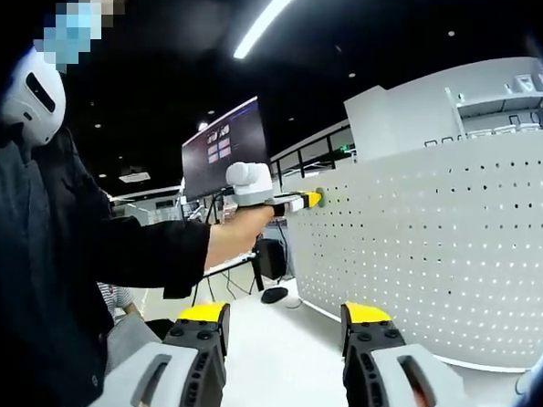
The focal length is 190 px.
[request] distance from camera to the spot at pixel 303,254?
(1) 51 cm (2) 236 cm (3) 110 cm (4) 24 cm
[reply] (1) 51 cm
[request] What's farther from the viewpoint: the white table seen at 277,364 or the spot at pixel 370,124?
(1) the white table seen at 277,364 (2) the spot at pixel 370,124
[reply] (2) the spot at pixel 370,124
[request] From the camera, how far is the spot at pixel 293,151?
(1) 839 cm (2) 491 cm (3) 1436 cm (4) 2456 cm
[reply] (2) 491 cm
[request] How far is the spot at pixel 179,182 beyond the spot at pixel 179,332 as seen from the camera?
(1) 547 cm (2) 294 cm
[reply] (1) 547 cm
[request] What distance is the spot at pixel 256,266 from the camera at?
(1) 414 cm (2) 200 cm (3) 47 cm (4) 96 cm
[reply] (4) 96 cm
